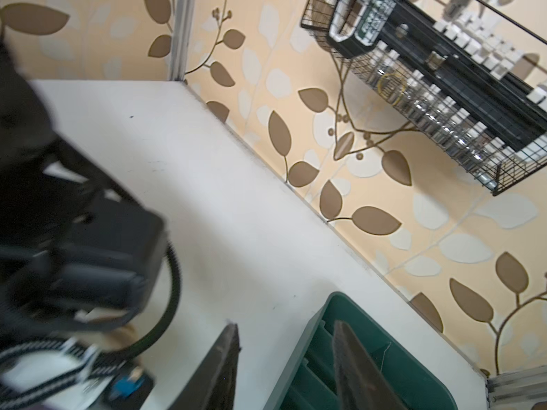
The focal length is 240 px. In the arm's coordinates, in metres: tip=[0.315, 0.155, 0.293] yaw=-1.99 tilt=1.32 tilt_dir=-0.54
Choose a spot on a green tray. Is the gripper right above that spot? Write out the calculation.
Green tray: pixel (414, 362)
Spot straight below the gripper: below the image
Offset right in the image ≈ 0.309 m
Offset up in the image ≈ 0.074 m
Image right, in the arm's axes = (cos(yaw), sin(yaw)) = (cos(-1.99), sin(-1.99)) = (-0.407, -0.913)
Image up, in the arm's axes = (-sin(yaw), cos(yaw)) = (0.913, -0.407)
Move = offset right × image right + offset up × image up = 0.309 × (-0.407, -0.913) + 0.074 × (0.913, -0.407) = (-0.058, -0.312) m
Goal = tip + move = (0.315, 0.155) + (-0.058, -0.312) = (0.257, -0.157) m
Distance to move = √((-0.058)² + (-0.312)²) = 0.317 m
Lined up (within 0.02 m)? 0.317 ≥ 0.02, so no
